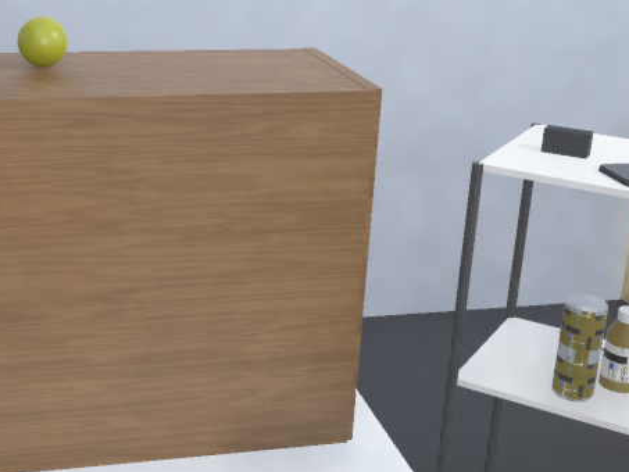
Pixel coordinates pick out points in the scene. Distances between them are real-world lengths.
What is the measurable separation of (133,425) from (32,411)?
84mm

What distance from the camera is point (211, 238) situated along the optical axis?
85.0 cm

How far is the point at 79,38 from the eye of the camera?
104.41 inches

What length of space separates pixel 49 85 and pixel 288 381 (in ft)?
1.02

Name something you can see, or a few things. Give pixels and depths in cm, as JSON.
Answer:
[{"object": "ball", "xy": [42, 42], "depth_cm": 84.6}]

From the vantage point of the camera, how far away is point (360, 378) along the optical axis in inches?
111.03

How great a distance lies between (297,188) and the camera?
2.816ft

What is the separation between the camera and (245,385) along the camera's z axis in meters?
0.91

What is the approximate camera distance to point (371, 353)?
116.54 inches

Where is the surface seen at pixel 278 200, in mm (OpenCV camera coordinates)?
(-28, -28, 857)

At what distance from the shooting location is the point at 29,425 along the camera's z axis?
858mm

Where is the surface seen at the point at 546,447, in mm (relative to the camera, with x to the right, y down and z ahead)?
(524, 482, 2568)

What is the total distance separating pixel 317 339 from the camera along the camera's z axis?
0.91 metres
